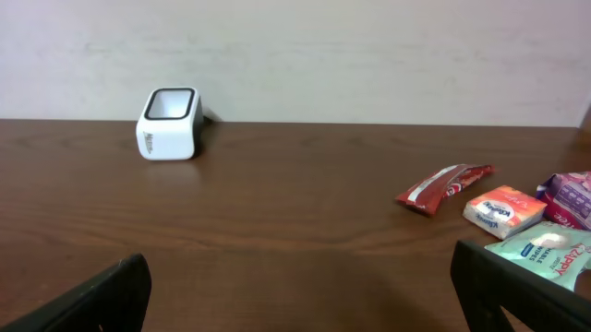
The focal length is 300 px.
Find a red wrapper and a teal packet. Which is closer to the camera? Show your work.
Red wrapper: pixel (446, 183), depth ≈ 38.3 cm
Teal packet: pixel (548, 249), depth ≈ 27.4 cm
Compare the depths: 27.4 < 38.3
Closer: teal packet
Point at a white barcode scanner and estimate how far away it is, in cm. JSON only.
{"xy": [169, 125], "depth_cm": 45.6}
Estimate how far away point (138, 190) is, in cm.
41.8
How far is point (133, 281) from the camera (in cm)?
8.6
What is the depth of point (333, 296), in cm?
27.6
